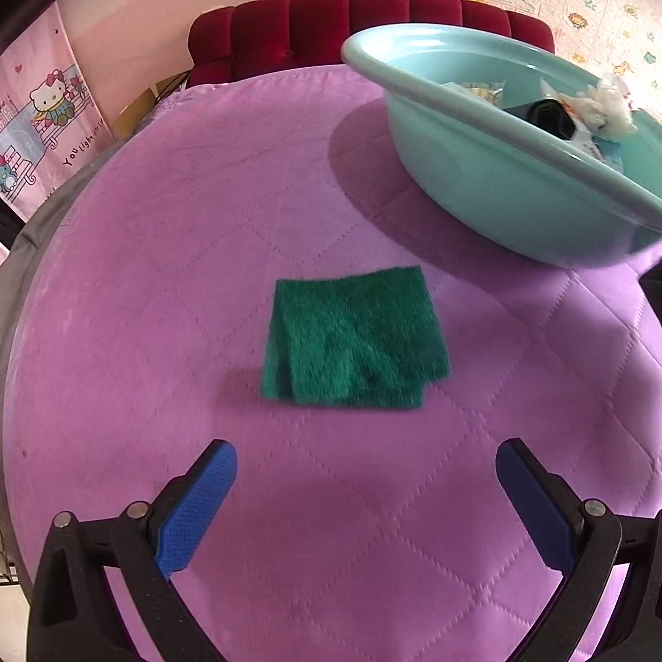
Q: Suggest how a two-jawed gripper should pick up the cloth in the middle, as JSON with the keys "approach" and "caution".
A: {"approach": "Come down from above and pinch the layers together near the middle", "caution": "Avoid catching the quilted surface underneath or letting the folds come open"}
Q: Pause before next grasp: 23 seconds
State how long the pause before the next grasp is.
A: 23 seconds
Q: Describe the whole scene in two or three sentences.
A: A folded green cloth lies on a round, purple quilted surface, with two blue-padded gripper jaws in the foreground. A pale turquoise basin holding assorted items sits at the upper right. Behind them are a dark red tufted backrest and a patterned wall, with a pink Hello Kitty print off to the left.
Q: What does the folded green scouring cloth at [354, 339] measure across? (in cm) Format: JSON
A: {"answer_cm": 7.7}
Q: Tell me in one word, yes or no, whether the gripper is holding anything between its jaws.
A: No
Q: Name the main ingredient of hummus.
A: Chickpeas
